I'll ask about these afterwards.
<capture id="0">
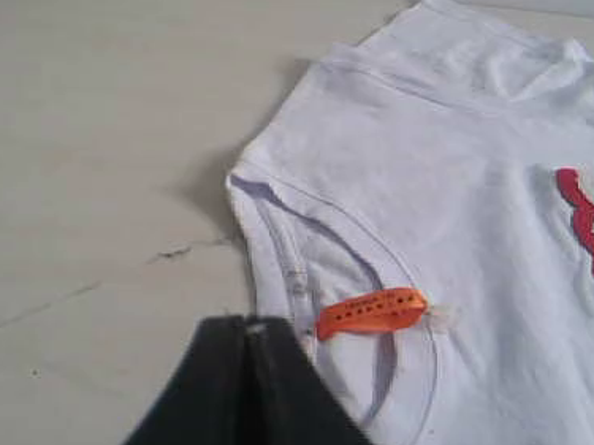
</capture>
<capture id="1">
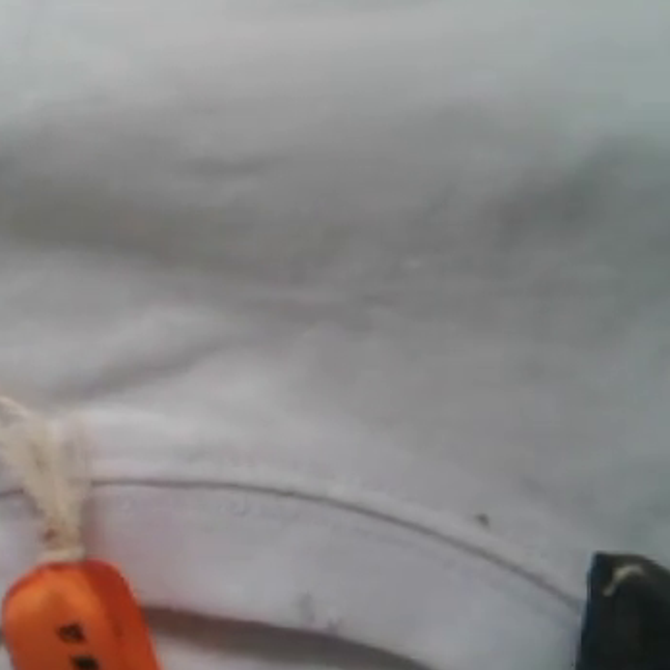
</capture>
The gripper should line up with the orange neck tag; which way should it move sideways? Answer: left
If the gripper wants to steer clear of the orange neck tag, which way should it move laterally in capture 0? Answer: left
